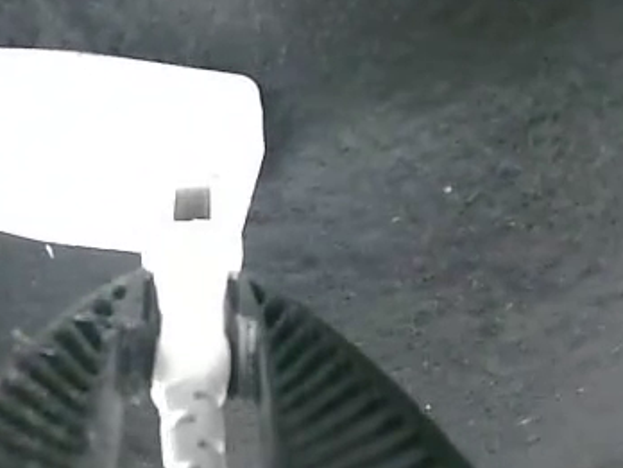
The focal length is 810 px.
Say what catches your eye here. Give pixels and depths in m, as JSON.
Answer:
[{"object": "small white two-prong plug", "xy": [190, 388], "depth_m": 0.125}, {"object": "white rectangular outlet socket block", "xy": [106, 149], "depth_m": 0.129}]

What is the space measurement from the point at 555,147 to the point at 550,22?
0.092 ft

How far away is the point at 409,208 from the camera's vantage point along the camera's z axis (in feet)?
0.551

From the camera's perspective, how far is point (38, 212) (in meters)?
0.138

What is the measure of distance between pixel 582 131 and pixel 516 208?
2.1 centimetres

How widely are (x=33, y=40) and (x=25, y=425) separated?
0.068 m

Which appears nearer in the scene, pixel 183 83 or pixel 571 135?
pixel 183 83

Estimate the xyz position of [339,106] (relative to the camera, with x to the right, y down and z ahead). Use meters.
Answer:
(0.005, -0.023, 0.149)

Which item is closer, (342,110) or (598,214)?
(342,110)

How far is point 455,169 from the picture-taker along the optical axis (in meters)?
0.163

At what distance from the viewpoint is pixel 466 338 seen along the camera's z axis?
0.646ft

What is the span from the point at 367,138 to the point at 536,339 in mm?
75

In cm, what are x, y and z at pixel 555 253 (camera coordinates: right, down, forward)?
(5.2, 0.4, 18.2)

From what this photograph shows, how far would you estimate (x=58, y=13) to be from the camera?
0.423 ft

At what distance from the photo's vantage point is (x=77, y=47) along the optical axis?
0.439 ft

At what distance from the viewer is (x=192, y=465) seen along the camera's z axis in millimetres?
123

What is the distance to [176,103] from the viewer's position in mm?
126

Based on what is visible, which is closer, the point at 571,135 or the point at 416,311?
the point at 571,135
